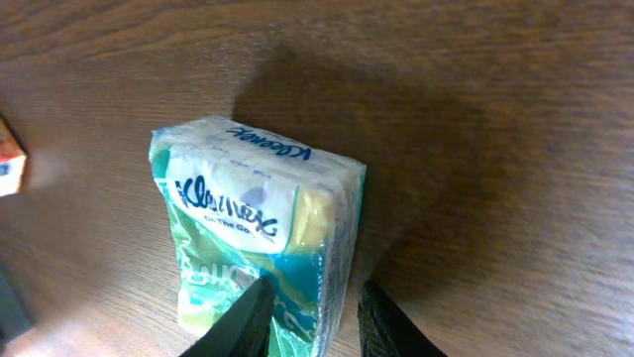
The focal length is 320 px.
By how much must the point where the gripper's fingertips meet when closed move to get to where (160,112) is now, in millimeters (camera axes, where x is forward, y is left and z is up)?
(24, 56, 59)

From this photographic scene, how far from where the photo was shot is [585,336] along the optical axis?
69mm

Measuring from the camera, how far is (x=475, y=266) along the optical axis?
7.6 centimetres

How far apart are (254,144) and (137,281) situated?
0.153 metres

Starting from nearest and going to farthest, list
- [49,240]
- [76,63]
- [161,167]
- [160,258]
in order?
[161,167] → [76,63] → [160,258] → [49,240]

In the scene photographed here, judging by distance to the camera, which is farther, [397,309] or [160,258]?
[160,258]

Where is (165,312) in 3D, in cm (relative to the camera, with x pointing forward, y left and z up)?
(18.1, 8.4, -7.7)

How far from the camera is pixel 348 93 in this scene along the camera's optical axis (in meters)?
0.078

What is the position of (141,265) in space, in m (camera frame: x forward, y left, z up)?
(0.177, 0.096, -0.048)

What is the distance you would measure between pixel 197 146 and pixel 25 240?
32.1 cm

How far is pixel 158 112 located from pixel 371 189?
0.280 ft

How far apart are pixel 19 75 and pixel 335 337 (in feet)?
0.685

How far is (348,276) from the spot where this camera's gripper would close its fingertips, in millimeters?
12

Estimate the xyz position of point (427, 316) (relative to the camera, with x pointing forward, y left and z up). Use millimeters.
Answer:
(89, -31, -38)

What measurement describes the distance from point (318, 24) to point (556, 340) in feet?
0.298

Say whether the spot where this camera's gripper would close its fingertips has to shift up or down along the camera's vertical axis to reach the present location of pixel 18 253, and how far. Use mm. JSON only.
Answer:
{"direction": "down", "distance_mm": 41}

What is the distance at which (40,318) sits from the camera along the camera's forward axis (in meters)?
0.381

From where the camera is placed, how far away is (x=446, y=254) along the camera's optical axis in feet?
0.259

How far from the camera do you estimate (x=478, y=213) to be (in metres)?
0.071

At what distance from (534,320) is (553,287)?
0.034 feet

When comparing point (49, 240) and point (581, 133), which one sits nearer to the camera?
point (581, 133)

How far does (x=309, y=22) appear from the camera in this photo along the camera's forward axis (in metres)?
0.076

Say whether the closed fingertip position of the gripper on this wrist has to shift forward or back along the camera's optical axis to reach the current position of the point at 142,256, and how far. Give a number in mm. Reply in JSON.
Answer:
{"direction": "forward", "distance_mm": 77}

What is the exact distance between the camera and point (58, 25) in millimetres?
134

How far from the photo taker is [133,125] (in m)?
0.132

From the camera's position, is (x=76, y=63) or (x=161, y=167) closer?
(x=161, y=167)

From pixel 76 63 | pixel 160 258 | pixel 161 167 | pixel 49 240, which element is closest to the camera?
pixel 161 167
